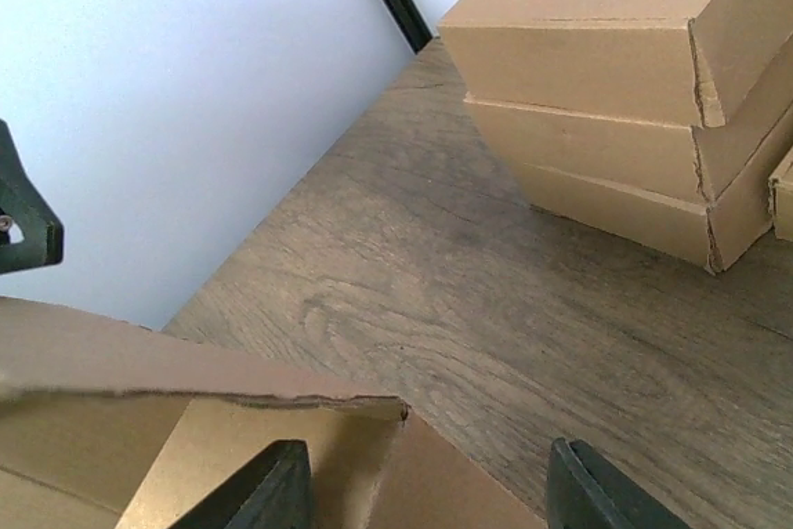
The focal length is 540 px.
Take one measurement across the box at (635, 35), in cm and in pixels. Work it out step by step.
Physical size: about 20.3 cm
Endpoints: (442, 35), (789, 35)
Apparent size = 789 - 442 = 347 px
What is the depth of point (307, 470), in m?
0.093
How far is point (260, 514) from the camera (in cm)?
7.5
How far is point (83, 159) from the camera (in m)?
0.647
